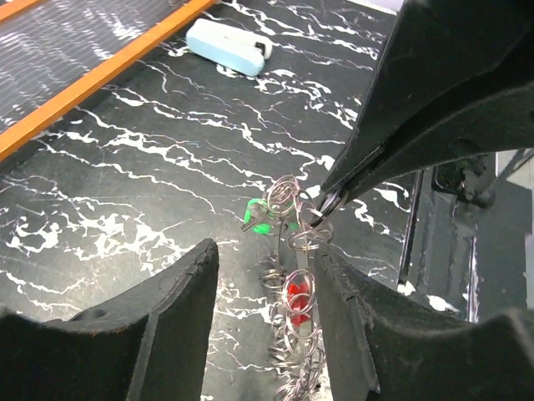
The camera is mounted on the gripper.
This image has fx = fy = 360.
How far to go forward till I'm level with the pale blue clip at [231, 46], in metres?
0.36 metres ahead.
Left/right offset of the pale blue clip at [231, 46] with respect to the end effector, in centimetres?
Roughly 5 centimetres left.
